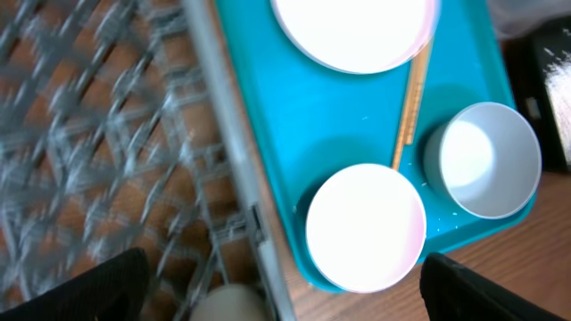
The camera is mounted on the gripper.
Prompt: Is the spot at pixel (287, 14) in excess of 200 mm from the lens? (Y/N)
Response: Y.

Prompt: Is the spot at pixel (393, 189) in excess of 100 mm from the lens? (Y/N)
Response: Y.

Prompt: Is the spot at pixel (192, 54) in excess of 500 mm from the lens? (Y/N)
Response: N.

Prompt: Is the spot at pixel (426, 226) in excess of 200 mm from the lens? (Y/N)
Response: Y.

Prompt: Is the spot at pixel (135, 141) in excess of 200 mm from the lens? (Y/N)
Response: Y.

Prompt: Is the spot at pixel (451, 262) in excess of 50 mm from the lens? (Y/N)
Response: Y.

